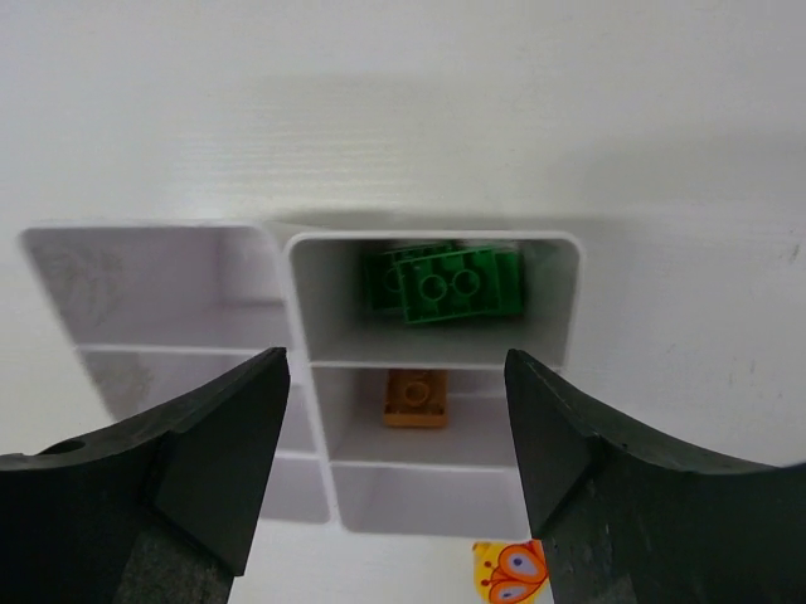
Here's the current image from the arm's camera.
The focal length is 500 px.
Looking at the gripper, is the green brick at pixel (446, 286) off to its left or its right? Right.
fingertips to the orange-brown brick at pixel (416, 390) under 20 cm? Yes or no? Yes.
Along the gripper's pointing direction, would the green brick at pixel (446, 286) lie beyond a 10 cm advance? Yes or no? No.
